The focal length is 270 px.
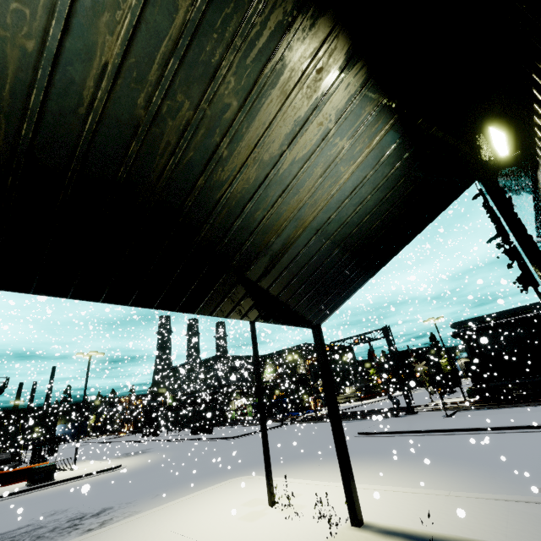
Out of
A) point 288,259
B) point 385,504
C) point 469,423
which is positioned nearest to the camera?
point 288,259

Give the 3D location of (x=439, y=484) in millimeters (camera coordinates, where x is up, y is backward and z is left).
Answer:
(-7581, -9570, -5996)

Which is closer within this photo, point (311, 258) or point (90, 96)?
point (90, 96)

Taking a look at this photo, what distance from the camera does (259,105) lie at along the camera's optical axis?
3672 millimetres

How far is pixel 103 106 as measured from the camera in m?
3.02

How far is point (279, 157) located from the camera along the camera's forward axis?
4.33 m

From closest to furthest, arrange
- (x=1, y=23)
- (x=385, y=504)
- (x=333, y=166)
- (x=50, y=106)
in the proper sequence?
(x=1, y=23) → (x=50, y=106) → (x=333, y=166) → (x=385, y=504)

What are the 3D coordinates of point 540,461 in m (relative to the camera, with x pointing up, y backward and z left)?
(-7.29, -10.30, -10.28)

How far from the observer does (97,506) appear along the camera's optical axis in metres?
13.0

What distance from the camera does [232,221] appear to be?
15.9ft

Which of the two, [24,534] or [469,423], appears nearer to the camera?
[24,534]

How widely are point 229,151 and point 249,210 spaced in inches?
43.7

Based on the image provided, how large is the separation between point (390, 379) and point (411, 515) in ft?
74.6

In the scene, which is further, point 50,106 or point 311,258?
point 311,258

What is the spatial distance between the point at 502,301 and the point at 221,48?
10.6 meters

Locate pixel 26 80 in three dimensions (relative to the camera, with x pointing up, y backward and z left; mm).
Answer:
(1864, -2656, 2395)

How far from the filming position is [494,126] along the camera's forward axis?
287cm

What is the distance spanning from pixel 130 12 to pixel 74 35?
0.57m

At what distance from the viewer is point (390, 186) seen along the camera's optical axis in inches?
231

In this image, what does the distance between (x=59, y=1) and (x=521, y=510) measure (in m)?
12.2

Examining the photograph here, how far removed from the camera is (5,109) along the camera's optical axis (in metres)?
2.73

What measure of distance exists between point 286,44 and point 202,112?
1303mm

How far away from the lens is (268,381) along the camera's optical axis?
232ft
